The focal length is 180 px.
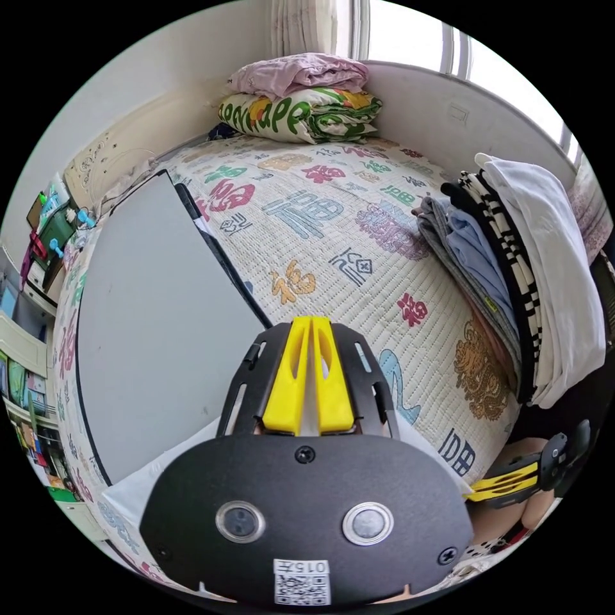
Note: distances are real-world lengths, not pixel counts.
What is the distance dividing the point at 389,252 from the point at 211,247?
385mm

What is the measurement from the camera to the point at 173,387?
22.6 centimetres

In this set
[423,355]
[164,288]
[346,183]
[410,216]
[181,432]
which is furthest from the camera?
[346,183]

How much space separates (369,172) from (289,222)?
0.466 metres

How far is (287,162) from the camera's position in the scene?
23.09 inches

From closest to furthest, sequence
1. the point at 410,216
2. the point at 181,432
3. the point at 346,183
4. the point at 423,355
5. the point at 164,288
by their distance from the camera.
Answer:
the point at 181,432 < the point at 423,355 < the point at 164,288 < the point at 410,216 < the point at 346,183

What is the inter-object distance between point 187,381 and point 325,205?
49.2cm

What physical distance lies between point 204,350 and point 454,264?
1.676 feet

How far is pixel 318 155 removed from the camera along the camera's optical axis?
2.058 feet

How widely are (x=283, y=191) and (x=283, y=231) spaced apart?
0.643 feet

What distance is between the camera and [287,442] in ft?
0.162

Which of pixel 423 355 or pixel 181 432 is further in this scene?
pixel 423 355

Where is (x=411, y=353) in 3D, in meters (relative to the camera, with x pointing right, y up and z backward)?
(0.168, -0.065, -0.264)

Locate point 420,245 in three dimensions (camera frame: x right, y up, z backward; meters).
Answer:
(0.266, 0.163, -0.364)

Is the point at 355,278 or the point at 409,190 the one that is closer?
the point at 355,278

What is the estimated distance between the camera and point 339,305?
0.297m

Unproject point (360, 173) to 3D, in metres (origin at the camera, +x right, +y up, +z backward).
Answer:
(0.194, 0.530, -0.540)

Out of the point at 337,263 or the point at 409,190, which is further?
the point at 409,190

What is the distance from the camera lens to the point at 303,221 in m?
0.390

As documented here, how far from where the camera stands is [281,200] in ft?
1.432

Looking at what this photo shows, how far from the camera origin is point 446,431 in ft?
0.679

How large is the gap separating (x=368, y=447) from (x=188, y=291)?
36.2 cm

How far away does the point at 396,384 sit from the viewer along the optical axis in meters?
0.244
